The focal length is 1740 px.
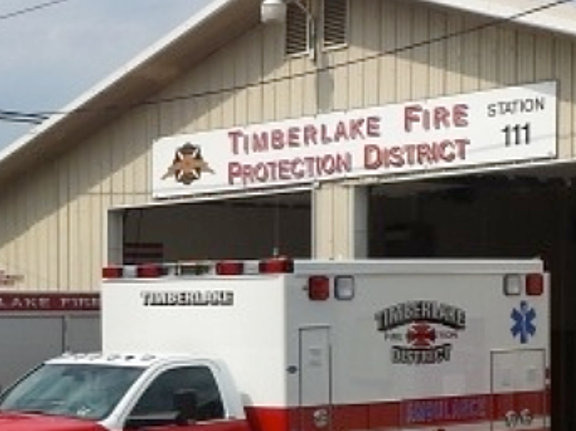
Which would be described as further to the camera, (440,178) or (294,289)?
(440,178)

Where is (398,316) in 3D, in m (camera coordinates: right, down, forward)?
(0.98, 0.90, 15.80)

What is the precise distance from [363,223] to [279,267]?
5.26 meters

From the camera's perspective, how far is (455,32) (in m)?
18.7

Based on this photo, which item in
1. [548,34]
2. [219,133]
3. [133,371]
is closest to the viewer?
[133,371]

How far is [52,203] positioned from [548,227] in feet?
26.4

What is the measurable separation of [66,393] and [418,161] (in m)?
6.19

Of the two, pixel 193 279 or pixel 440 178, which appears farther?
pixel 440 178

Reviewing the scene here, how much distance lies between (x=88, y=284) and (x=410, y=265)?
7.89 metres

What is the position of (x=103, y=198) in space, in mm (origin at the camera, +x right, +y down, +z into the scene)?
(-2385, -222, 22540)

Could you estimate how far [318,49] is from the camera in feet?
65.5

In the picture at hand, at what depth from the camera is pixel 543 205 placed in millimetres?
26896

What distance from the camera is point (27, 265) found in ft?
78.2

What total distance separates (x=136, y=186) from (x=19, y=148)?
188 centimetres

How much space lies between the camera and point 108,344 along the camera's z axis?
15.7 metres

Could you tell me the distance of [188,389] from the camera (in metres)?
14.1

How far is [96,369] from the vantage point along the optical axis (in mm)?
14277

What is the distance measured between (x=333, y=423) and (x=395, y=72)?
5.52 meters

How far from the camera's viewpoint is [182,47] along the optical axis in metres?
21.1

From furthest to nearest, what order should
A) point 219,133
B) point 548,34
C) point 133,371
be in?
1. point 219,133
2. point 548,34
3. point 133,371

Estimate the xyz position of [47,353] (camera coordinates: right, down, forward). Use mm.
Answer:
(-2487, 1432, 17982)

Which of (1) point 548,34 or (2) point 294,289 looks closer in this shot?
(2) point 294,289

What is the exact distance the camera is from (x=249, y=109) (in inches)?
817
